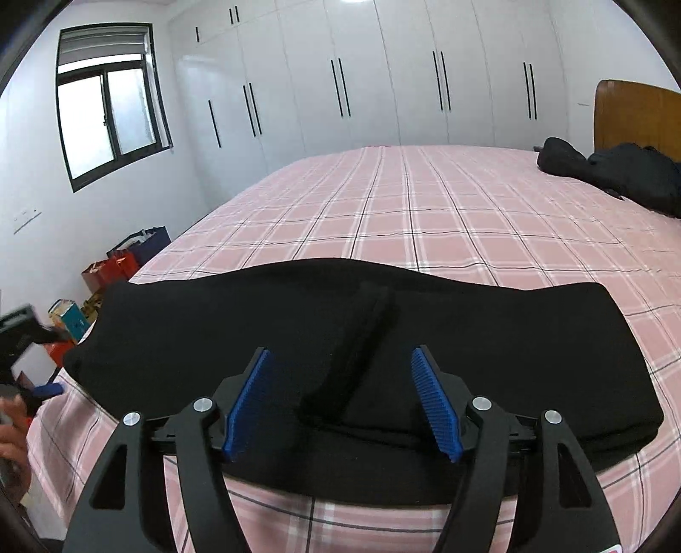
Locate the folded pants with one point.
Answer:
[361,340]

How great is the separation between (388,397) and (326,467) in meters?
0.063

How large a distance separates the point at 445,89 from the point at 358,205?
186.4cm

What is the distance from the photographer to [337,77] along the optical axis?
5.211ft

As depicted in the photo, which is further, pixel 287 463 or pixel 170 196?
pixel 170 196

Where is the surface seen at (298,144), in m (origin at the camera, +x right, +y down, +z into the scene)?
(-0.414, -1.204, 1.996)

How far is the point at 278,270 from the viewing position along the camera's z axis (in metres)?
0.297

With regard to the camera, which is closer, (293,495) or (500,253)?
(293,495)

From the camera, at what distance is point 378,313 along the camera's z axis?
22.2cm

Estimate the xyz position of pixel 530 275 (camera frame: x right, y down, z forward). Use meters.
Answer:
(0.211, -0.011, 0.246)

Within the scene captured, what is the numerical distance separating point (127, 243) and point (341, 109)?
195.0 centimetres

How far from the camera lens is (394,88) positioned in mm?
1591

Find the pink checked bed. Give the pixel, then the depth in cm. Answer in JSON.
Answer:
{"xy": [425, 204], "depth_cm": 44.9}

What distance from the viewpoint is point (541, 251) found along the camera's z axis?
0.917 feet

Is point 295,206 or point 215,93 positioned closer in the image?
point 295,206

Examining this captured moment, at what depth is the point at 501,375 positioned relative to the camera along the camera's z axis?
15.9 cm

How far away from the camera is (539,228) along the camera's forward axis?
328 mm

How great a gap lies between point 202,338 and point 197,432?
0.672 ft

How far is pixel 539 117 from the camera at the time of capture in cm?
142.9
